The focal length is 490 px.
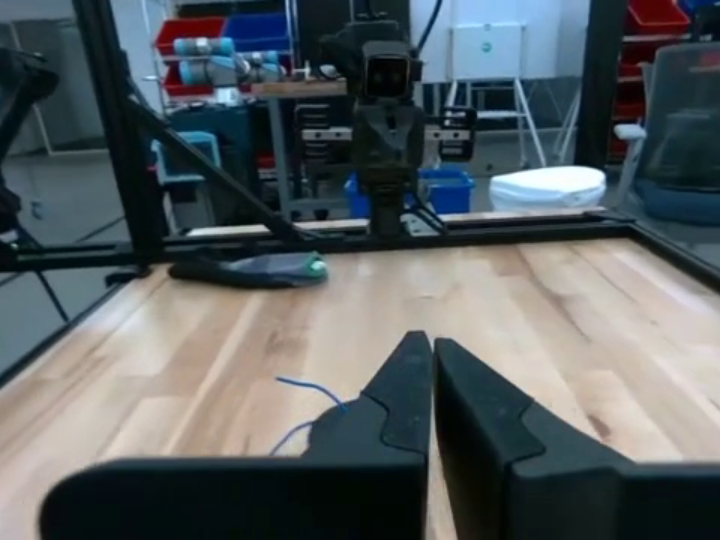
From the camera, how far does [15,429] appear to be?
0.392 m

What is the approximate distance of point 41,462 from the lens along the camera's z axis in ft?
1.162

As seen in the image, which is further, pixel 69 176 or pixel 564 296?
pixel 69 176

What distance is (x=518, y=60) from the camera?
15.268 feet

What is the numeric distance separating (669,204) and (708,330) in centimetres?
167.0

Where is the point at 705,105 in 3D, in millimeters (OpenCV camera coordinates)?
(1467, -697, 1966)

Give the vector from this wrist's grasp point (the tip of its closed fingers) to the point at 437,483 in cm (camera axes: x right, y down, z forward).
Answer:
(3.3, 11.6, 19.6)

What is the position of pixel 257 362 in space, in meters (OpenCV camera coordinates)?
(-0.096, 0.086, 0.460)

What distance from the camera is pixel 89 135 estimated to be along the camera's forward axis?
567.8 cm

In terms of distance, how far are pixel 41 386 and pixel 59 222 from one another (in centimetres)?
404.8

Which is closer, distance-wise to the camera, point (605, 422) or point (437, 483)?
point (437, 483)

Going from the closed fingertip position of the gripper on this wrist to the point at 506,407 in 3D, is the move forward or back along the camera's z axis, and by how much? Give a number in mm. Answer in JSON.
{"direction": "back", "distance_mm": 39}

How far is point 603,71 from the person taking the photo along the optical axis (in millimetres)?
4139

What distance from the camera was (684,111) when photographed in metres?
1.996

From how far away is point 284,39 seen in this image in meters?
4.235

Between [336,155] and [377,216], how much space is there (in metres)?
0.211

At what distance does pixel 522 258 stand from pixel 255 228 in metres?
0.471

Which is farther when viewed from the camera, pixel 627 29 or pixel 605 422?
pixel 627 29

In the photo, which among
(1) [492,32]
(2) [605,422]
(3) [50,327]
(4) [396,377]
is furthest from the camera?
(1) [492,32]

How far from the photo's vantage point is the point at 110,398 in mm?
424

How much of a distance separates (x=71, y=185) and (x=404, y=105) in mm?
5557

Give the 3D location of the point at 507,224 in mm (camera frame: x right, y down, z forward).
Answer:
(235, -72, 757)

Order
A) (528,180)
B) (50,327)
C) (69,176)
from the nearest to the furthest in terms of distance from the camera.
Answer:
(528,180) < (50,327) < (69,176)

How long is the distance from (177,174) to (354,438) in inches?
105.21

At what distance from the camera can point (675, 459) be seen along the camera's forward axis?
30.5cm

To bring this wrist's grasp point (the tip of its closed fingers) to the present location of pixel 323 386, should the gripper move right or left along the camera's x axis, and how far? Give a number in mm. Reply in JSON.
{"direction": "left", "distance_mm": 47}

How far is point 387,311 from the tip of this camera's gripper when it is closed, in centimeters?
43.5
